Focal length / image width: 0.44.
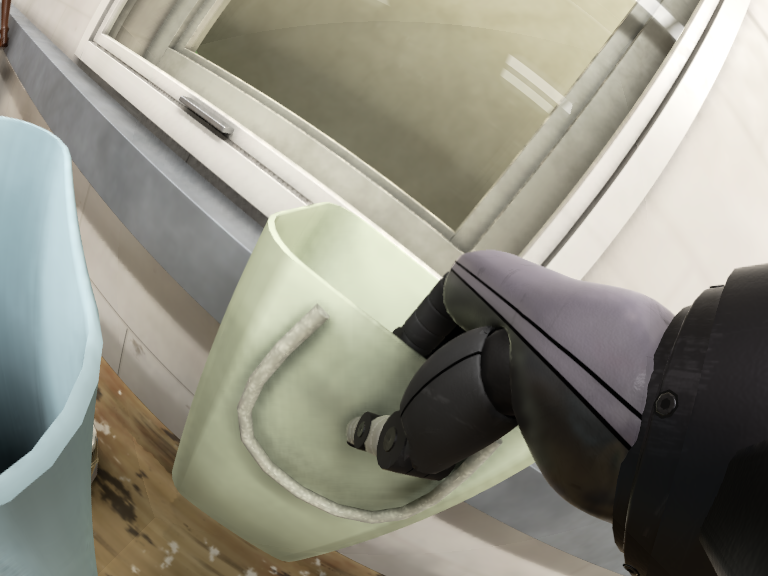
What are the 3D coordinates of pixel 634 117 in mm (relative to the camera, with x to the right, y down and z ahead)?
(280, -191, 273)

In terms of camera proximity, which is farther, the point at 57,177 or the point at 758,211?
the point at 758,211

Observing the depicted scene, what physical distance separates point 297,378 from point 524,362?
0.394 ft

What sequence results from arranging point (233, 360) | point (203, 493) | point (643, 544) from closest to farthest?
1. point (643, 544)
2. point (233, 360)
3. point (203, 493)

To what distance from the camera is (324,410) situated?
0.160m

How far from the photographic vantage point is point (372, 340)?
0.140 metres

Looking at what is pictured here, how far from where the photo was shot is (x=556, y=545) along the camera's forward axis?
1.200 ft

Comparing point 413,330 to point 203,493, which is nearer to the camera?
point 413,330

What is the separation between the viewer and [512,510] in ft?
1.169

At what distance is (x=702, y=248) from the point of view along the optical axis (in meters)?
0.292

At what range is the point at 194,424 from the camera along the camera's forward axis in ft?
0.651

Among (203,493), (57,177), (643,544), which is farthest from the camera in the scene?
(203,493)

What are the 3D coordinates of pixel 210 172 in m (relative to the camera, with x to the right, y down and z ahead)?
(-0.226, -0.151, 0.386)

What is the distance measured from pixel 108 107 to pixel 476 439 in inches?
24.00

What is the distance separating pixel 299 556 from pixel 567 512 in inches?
13.75

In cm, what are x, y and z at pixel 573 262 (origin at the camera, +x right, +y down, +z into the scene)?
(20.2, -2.7, 32.2)

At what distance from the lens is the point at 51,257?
6.2cm

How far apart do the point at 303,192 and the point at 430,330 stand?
0.286 metres

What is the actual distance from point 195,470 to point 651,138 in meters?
0.548

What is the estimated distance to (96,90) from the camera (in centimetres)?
36.0

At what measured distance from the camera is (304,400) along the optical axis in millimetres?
160

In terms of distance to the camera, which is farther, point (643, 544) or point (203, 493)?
point (203, 493)

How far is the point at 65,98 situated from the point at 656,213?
0.888 metres
